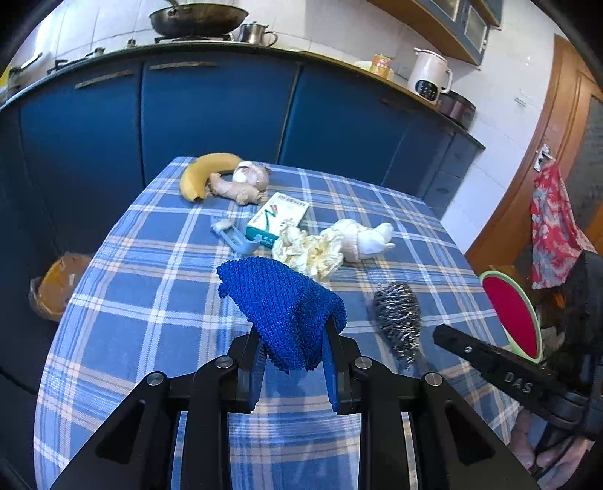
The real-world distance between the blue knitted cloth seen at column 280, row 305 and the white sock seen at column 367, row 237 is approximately 17 cm.
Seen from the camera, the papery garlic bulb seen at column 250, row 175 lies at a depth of 31 cm.
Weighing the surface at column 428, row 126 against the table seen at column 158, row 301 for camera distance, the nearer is the table seen at column 158, row 301.
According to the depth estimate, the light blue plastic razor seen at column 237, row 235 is 25 cm from the camera.
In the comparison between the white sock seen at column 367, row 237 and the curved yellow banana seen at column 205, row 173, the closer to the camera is the white sock.
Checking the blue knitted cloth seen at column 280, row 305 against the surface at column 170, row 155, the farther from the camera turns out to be the surface at column 170, row 155.
